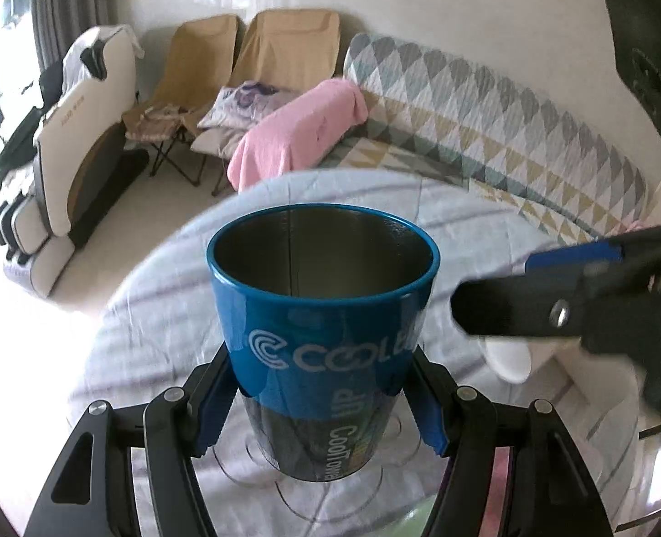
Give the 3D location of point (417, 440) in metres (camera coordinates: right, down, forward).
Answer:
(0.054, 0.103, 0.140)

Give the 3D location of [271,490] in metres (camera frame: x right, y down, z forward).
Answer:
(-0.031, 0.123, 0.116)

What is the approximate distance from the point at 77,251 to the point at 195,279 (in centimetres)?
147.6

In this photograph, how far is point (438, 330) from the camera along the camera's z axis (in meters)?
0.187

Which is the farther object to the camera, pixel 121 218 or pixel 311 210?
pixel 121 218

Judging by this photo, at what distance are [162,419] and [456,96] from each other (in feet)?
3.856

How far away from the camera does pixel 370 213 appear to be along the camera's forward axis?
105mm

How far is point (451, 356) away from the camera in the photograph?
176mm

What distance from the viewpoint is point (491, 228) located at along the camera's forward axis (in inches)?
10.14

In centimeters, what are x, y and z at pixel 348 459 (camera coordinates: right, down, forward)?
(0.9, 8.2, 10.0)

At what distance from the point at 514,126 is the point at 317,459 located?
1.199m

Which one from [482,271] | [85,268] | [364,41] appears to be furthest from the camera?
[85,268]

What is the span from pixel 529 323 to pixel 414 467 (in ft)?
0.420

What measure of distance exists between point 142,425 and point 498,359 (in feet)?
0.663

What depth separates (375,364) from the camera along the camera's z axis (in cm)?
7.2

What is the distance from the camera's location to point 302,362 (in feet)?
0.220

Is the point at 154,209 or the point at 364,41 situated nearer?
the point at 364,41

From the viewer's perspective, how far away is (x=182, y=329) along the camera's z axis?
168 mm

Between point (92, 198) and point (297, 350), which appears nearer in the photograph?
point (297, 350)

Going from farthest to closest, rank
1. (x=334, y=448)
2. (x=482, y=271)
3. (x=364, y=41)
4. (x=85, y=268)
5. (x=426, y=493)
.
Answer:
(x=85, y=268) → (x=364, y=41) → (x=482, y=271) → (x=426, y=493) → (x=334, y=448)

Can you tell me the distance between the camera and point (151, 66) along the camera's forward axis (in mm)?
1272

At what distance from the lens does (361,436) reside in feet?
0.298

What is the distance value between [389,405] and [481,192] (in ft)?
3.415
